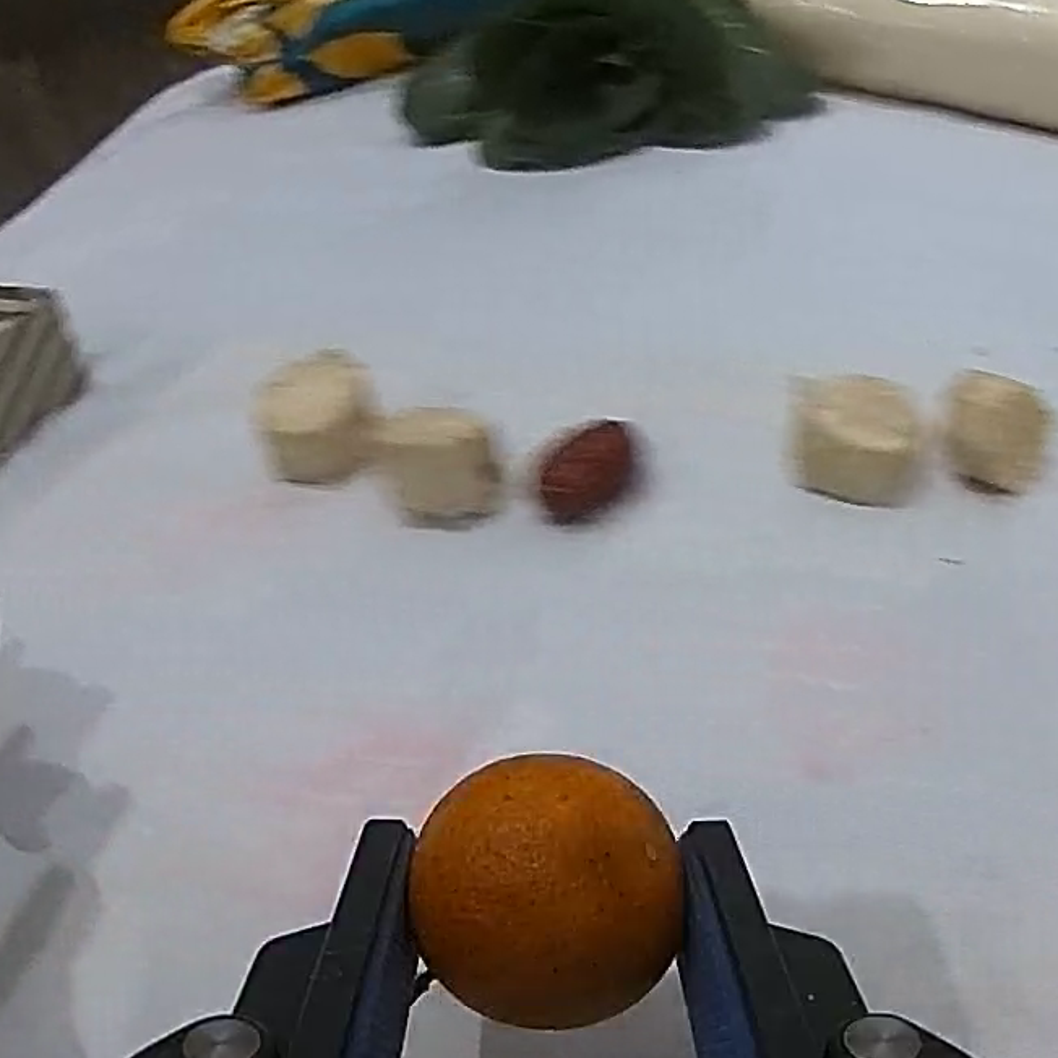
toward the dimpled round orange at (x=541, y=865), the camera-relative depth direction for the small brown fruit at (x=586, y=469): closer
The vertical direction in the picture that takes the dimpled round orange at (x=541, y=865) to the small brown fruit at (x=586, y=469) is up.
